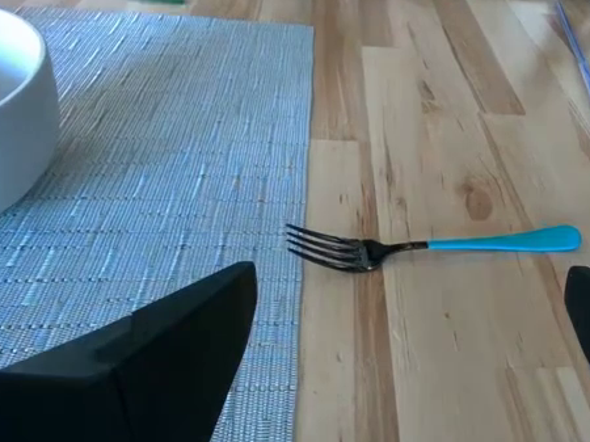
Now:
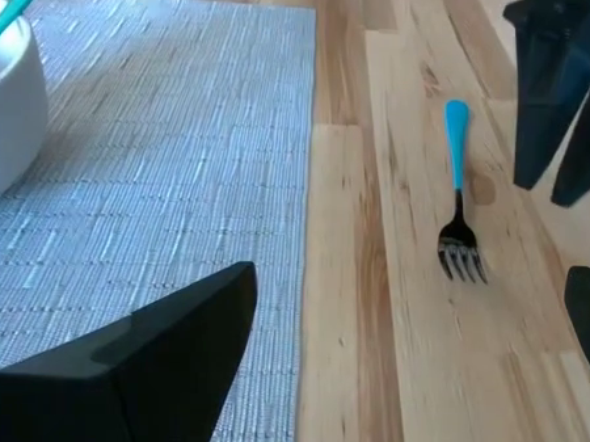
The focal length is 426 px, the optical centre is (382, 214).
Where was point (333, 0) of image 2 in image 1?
[331, 17]
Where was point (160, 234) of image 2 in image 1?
[159, 250]
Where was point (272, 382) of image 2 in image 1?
[269, 398]
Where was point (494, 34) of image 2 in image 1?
[489, 49]
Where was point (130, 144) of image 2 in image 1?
[129, 161]
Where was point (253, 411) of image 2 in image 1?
[251, 428]
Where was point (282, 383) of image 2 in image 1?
[280, 400]
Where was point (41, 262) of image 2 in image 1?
[40, 280]
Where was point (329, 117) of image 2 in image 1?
[327, 132]
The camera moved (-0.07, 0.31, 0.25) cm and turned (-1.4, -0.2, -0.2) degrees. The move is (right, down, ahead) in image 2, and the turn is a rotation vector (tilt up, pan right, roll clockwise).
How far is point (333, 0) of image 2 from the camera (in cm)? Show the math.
Same point in image 1: (331, 17)
Lens distortion: small
With the camera's turn undone = (331, 17) rotated by (1.4, 0.2, 0.2) degrees = (333, 4)
Disparity in y = 4 - 0 = 4 px, too small to triangulate
Depth by eye ≈ 43.0 cm
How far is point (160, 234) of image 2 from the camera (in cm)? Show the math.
Same point in image 1: (159, 250)
Lens distortion: small
With the camera's turn undone = (159, 250) rotated by (1.4, 0.2, 0.2) degrees = (161, 239)
Disparity in y = 239 - 234 = 5 px, too small to triangulate
Depth by eye ≈ 22.0 cm
